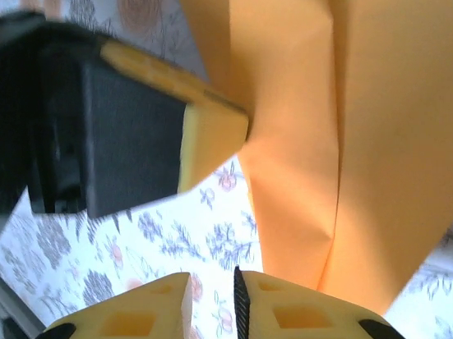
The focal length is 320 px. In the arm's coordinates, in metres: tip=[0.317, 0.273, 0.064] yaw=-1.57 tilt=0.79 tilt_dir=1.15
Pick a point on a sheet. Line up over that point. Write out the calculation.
Sheet: pixel (340, 131)
Where the gripper would land: (296, 237)
Gap right in the picture ≈ 0.015 m
Gap up in the picture ≈ 0.043 m
Picture right, in the arm's axes = (cos(yaw), sin(yaw)) = (cos(-1.57), sin(-1.57)) = (0.001, -1.000)
Picture up, in the arm's axes = (-sin(yaw), cos(yaw)) = (1.000, 0.001)
Move = gap right × picture right + gap up × picture up = 0.015 × (0.001, -1.000) + 0.043 × (1.000, 0.001) = (0.043, -0.015) m
Goal = tip + move = (0.317, 0.273) + (0.043, -0.015) = (0.360, 0.258) m
Length of the move = √(0.043² + (-0.015)²) = 0.046 m
Lined up to begin with (within 0.02 m)? 0.046 ≥ 0.02, so no
